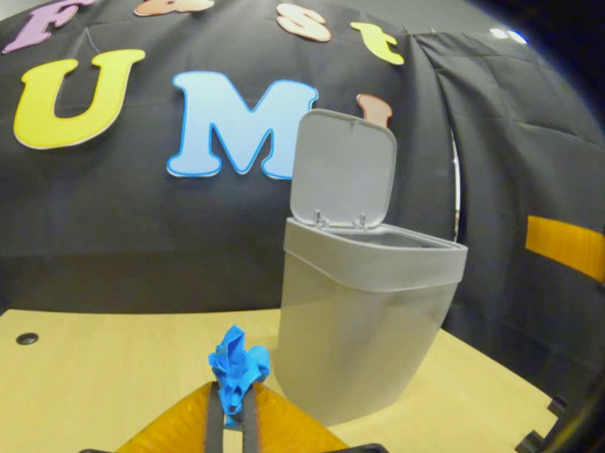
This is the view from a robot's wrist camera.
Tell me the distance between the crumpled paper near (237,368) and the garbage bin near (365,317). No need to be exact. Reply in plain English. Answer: Measured point to point, the crumpled paper near (237,368) and the garbage bin near (365,317) are 0.18 m apart.
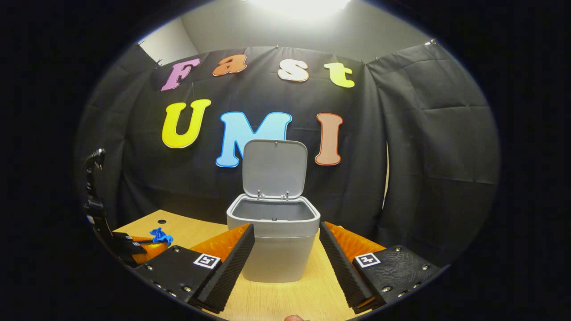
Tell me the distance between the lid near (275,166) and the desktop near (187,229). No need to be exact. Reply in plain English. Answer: Measured point to point, the lid near (275,166) and the desktop near (187,229) are 0.59 m apart.
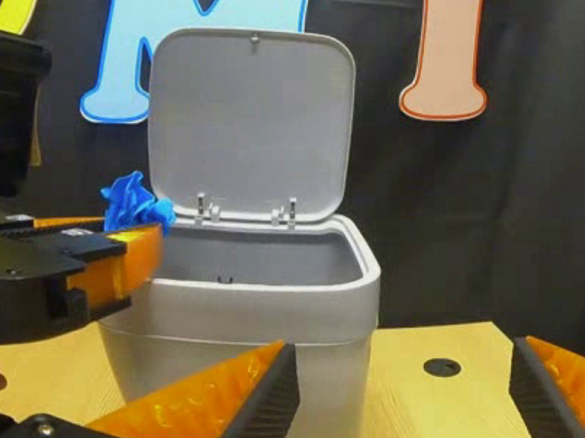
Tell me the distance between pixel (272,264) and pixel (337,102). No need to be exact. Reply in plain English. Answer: Measured point to point, pixel (272,264) and pixel (337,102) are 0.20 m apart.
